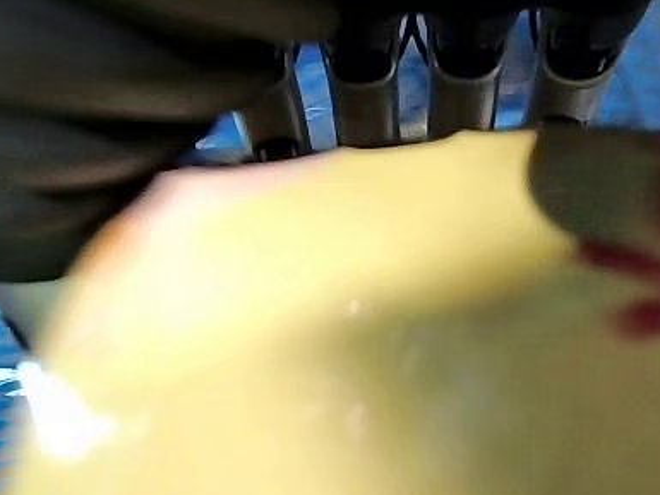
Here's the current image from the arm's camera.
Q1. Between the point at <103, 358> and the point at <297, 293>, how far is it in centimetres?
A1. 3.3

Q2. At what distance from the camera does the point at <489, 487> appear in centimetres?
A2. 7.4

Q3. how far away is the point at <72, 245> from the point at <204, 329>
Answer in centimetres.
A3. 2.2

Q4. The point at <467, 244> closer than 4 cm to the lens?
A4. No

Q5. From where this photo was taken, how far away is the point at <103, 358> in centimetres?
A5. 7.7

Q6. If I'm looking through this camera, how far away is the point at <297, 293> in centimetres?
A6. 9.6

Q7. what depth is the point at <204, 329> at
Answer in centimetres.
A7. 8.4

